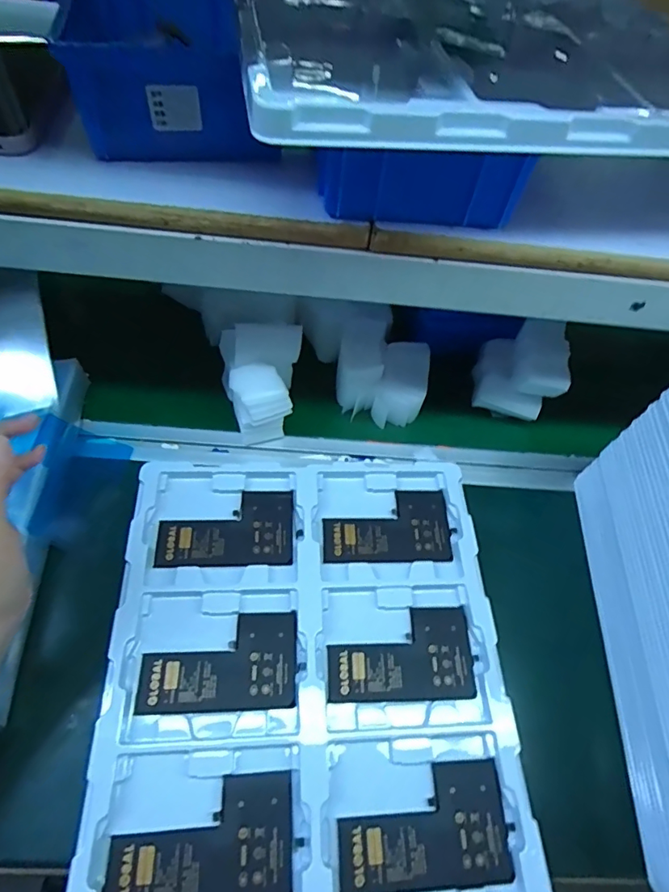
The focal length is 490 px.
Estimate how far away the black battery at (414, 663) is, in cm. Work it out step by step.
Edge pixels: (327, 658), (472, 654)
Real span ≈ 10.9 cm
Span in the image = √((472 − 327)² + (658 − 654)²) = 145 px
Depth = focal length × real span / span in the image = 490 × 10.9 / 145 = 36.8 cm
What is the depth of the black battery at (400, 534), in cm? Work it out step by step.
Edge pixels: (322, 530), (449, 527)
Real span ≈ 10.9 cm
Span in the image = √((449 − 322)² + (530 − 527)²) = 127 px
Depth = focal length × real span / span in the image = 490 × 10.9 / 127 = 42.1 cm
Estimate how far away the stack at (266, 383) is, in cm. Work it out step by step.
Edge pixels: (260, 324), (260, 442)
Real span ≈ 11.3 cm
Span in the image = 442 − 324 = 118 px
Depth = focal length × real span / span in the image = 490 × 11.3 / 118 = 46.9 cm
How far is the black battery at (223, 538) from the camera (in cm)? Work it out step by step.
Edge pixels: (158, 530), (293, 528)
Real span ≈ 11.2 cm
Span in the image = √((293 − 158)² + (530 − 528)²) = 135 px
Depth = focal length × real span / span in the image = 490 × 11.2 / 135 = 40.7 cm
